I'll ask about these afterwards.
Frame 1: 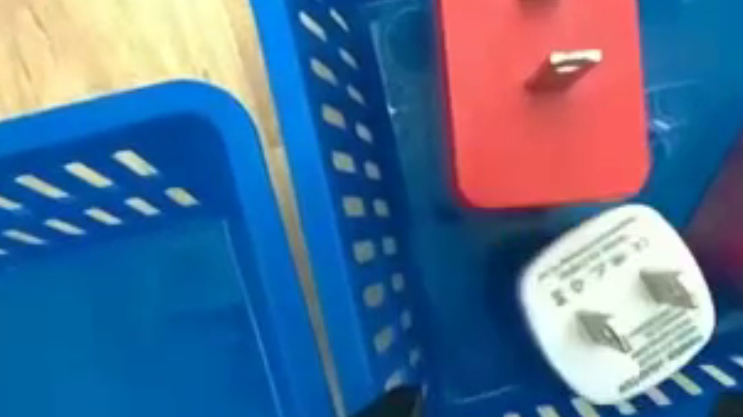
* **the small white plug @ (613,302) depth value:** 126 mm
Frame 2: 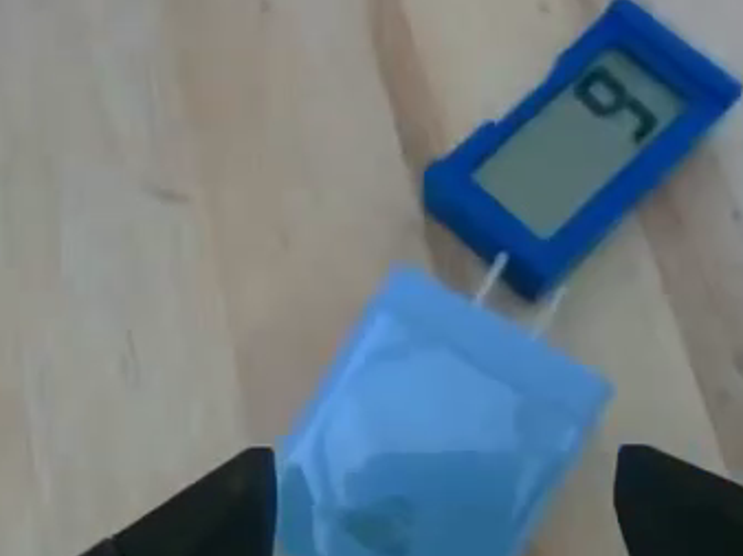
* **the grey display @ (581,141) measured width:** 21 mm
